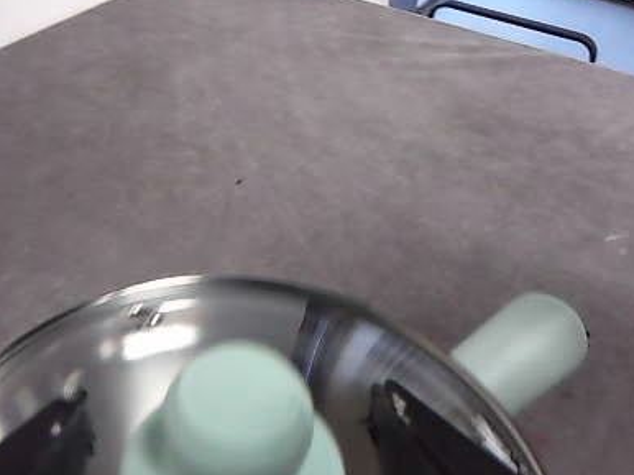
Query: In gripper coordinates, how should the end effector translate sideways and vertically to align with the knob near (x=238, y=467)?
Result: The gripper should go 0.1 cm to the right and 2.3 cm down.
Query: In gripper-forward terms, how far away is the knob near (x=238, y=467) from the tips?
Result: The knob near (x=238, y=467): 0.5 cm.
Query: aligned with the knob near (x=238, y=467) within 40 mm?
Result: Yes
